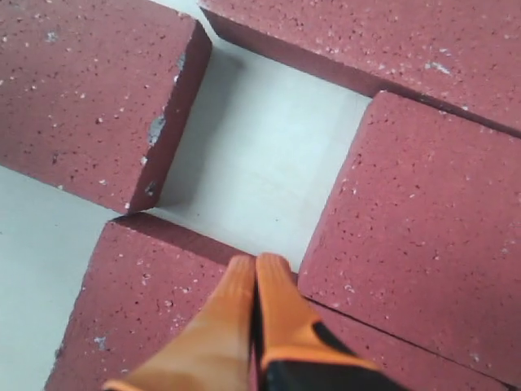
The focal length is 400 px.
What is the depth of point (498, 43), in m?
0.206
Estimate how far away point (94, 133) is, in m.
0.233
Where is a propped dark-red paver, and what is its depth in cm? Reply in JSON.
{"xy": [155, 270], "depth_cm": 23.1}
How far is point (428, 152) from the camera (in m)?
0.212
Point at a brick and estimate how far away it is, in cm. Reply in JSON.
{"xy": [413, 254], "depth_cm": 21.4}
